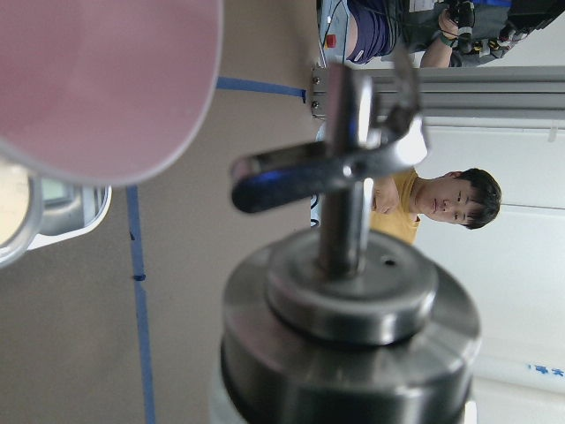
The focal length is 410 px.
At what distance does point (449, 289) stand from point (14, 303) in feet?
0.61

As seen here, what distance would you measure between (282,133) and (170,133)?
0.41 meters

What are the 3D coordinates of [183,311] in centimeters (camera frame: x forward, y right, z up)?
(32.0, -7.9, -7.9)

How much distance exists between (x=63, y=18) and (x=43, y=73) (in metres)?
0.02

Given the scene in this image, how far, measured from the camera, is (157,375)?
295 mm

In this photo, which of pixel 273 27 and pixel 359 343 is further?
pixel 273 27

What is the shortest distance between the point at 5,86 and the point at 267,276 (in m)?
0.09

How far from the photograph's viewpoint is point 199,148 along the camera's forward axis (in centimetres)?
32.0

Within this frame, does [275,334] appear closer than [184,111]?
No

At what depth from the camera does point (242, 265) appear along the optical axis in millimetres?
156

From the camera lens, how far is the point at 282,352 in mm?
116

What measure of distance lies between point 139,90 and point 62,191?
0.342 ft

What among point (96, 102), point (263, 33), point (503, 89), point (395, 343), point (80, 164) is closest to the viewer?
point (80, 164)

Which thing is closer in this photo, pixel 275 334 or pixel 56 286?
pixel 275 334

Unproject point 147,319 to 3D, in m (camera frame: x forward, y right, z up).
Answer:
(0.279, -0.093, -0.074)

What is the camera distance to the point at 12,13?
0.355 feet

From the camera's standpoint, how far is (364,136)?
0.12 m

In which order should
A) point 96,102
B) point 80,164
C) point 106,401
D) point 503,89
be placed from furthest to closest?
1. point 503,89
2. point 106,401
3. point 96,102
4. point 80,164

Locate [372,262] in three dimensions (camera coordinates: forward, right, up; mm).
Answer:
(140, 30, -18)

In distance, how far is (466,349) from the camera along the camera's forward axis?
11.8 centimetres

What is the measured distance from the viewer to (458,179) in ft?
4.41

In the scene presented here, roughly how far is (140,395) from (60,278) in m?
0.12

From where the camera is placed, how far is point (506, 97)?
19.40 inches
